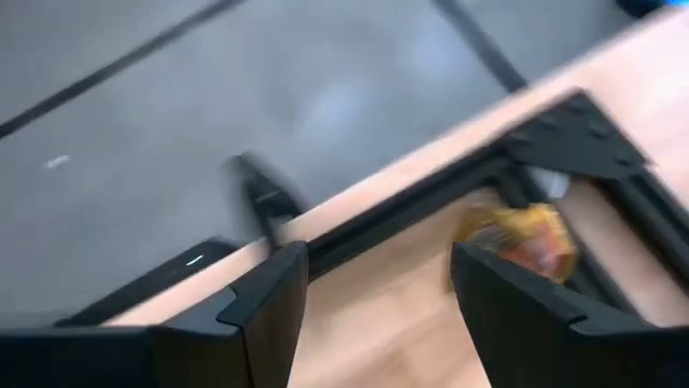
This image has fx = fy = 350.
Of pixel [364, 35] and the orange-gold candy at [525, 239], nearest the camera position is the orange-gold candy at [525, 239].
The estimated distance from the orange-gold candy at [525, 239] to pixel [43, 237] is 1.736 m.
The distance from the camera to pixel [623, 89] is 0.236 m.
Pixel [526, 99] is at a depth of 0.251 m.
Taking pixel [43, 237] as the reference, pixel [25, 93] is farther away by 0.258 m.
The real-world distance between pixel [623, 89] and pixel [364, 35] is approximately 1.305 m.
Pixel [16, 185] is at a depth of 1.438 m.
